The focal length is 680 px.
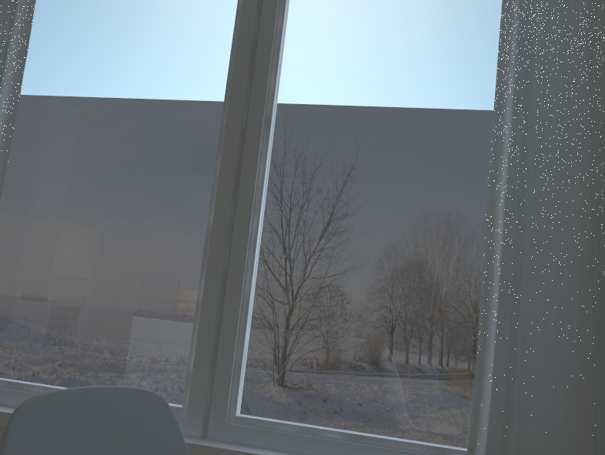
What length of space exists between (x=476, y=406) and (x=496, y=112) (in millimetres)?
991

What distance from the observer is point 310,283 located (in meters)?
2.55

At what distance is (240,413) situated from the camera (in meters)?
2.54

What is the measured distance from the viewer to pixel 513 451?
2.12 m

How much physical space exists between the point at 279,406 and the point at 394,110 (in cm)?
118

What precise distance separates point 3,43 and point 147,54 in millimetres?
628

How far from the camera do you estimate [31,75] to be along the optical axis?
2972 mm

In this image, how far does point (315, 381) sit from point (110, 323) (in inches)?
33.3

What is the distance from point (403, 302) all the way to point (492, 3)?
118 cm

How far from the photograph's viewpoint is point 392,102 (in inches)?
102

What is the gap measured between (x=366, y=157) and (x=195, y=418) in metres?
1.15

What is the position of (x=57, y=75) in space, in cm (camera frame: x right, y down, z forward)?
(-108, -66, 294)

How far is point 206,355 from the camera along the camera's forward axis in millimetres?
2570

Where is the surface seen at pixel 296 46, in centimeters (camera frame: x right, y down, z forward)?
(-2, -73, 271)

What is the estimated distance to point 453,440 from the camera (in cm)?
237

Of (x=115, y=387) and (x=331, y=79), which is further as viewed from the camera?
(x=331, y=79)

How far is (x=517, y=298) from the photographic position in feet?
7.39

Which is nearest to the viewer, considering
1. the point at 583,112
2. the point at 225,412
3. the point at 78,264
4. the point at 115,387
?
the point at 115,387

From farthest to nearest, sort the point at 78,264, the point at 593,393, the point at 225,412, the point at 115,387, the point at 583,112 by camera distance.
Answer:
the point at 78,264 → the point at 225,412 → the point at 583,112 → the point at 593,393 → the point at 115,387

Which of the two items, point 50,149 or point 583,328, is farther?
point 50,149

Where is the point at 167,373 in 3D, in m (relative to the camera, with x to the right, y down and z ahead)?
(-0.51, 0.55, 2.63)

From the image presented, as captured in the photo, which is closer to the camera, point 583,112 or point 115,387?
point 115,387

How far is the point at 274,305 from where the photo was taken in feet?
8.44
